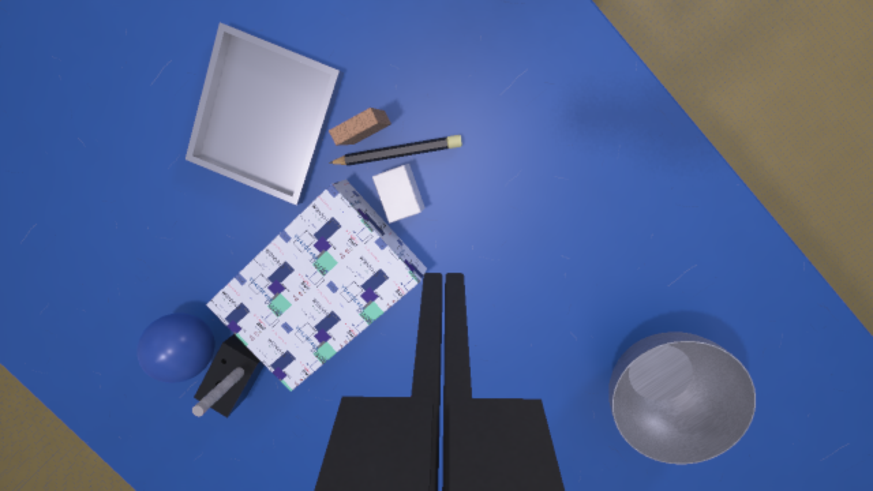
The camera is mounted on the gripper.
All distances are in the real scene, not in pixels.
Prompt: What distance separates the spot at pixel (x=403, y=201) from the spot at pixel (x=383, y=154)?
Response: 4.7 centimeters

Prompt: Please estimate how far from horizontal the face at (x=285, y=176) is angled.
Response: 0 degrees

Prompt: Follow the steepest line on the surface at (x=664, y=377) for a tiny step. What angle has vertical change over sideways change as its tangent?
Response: 0 degrees

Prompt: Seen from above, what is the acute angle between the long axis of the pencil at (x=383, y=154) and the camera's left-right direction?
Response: 10 degrees

